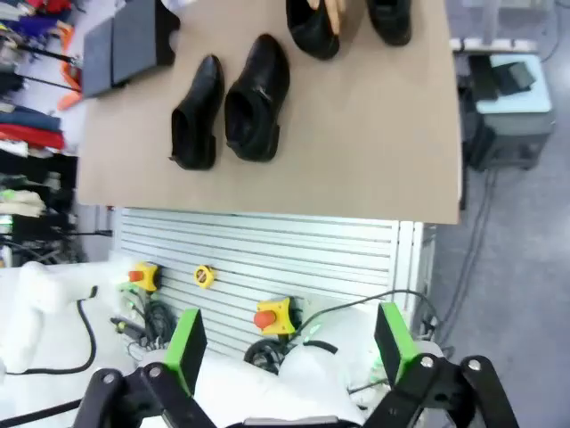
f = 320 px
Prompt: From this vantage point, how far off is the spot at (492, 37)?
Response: approx. 68.4 cm

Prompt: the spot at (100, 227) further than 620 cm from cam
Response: no

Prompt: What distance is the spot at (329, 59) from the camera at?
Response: approx. 54.9 cm

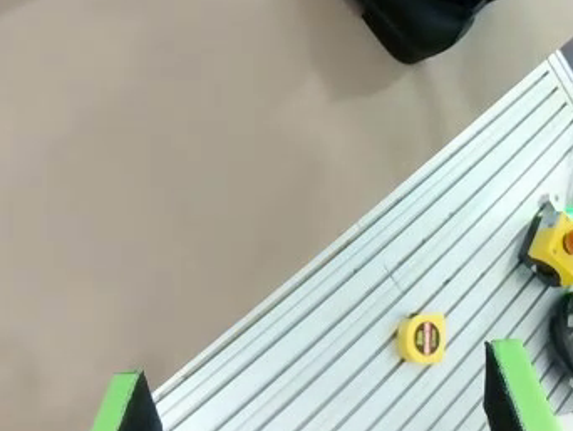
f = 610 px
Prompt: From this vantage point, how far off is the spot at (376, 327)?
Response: approx. 68.4 cm

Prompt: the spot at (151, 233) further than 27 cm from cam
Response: yes

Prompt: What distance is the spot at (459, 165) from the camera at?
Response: approx. 78.1 cm

